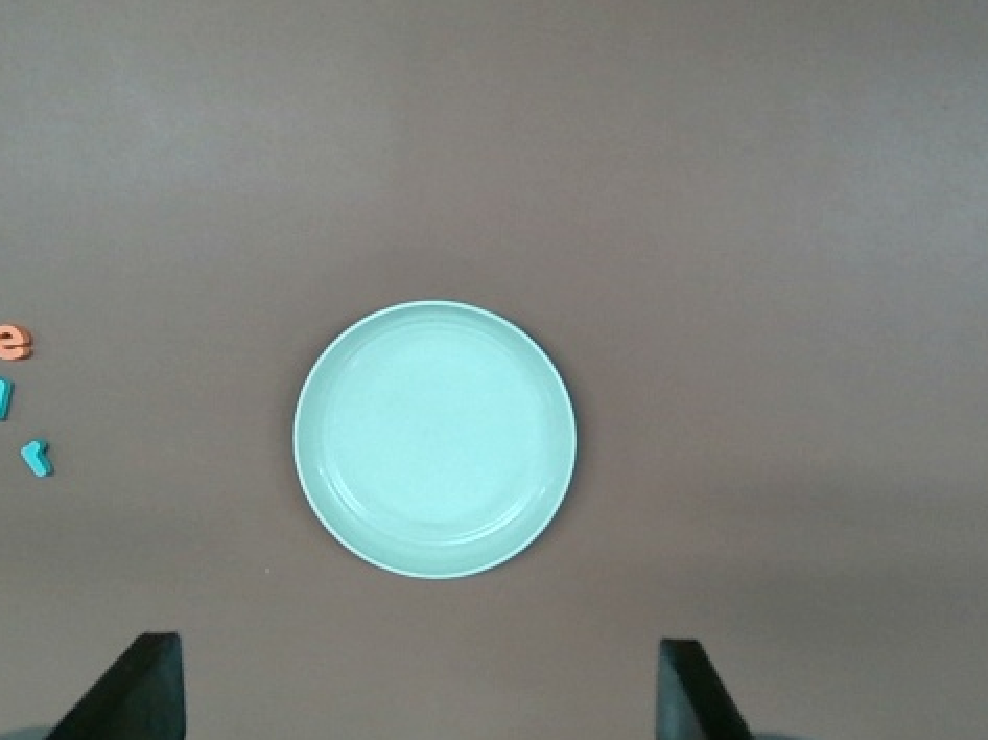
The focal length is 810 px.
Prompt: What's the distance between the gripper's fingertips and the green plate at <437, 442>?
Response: 42.6cm

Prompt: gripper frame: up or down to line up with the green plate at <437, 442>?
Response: down

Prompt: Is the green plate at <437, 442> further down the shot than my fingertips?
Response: no

